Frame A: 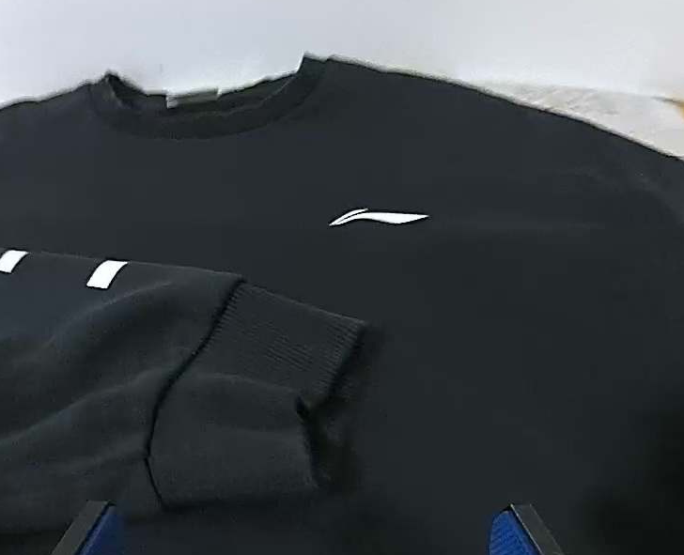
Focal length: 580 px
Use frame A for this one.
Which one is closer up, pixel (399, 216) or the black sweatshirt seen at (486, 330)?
The black sweatshirt seen at (486, 330)
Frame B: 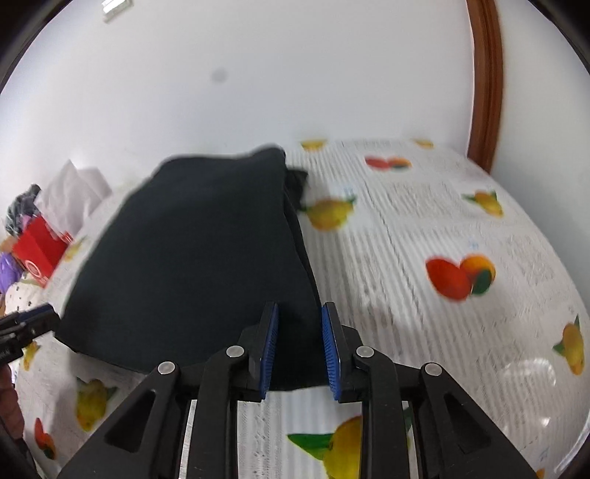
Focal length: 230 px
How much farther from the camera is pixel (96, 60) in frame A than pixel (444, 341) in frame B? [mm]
277 millimetres
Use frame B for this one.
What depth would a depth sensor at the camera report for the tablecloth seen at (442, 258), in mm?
194 millimetres
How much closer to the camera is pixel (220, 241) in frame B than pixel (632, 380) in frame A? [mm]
36 millimetres
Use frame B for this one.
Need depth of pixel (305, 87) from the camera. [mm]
359 millimetres
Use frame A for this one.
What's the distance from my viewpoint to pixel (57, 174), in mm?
325 millimetres
